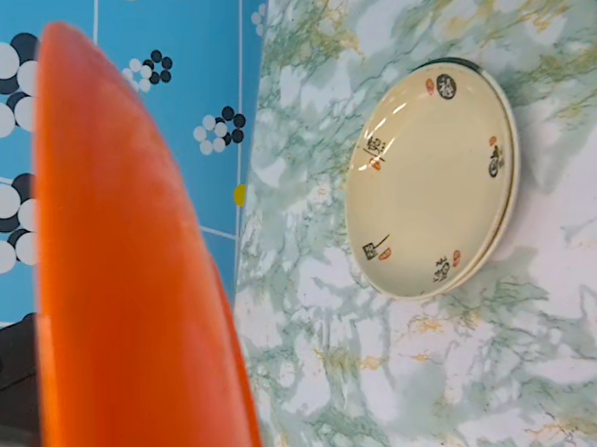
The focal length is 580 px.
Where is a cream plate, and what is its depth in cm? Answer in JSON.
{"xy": [431, 173], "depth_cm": 40.0}
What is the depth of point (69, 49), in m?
0.08
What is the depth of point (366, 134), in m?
0.44
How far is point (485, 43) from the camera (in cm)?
36.9
